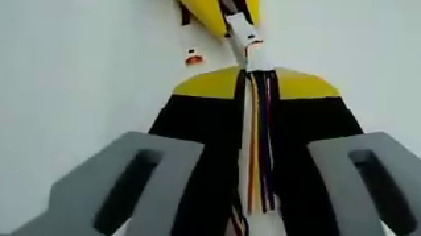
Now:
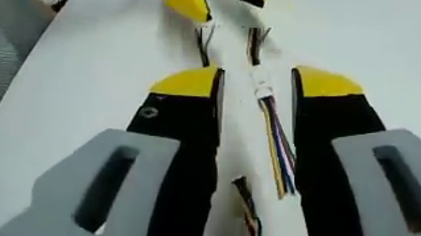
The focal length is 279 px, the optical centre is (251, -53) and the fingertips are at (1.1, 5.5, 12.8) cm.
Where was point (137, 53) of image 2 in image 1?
out of view
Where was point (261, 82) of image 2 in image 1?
[246, 50]
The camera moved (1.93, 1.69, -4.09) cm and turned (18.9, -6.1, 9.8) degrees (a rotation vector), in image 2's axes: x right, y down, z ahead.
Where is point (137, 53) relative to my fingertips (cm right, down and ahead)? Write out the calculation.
Match in image 1: out of view, so can't triangulate
Depth: about 23.1 cm
Right of the camera: about -10.6 cm
Down from the camera: about 9.8 cm
From the fingertips = (right, down, depth) - fingertips = (-10.6, 9.8, 23.1) - (1.1, 5.5, 12.8) = (-11.7, 4.3, 10.3) cm
Between the fingers? no
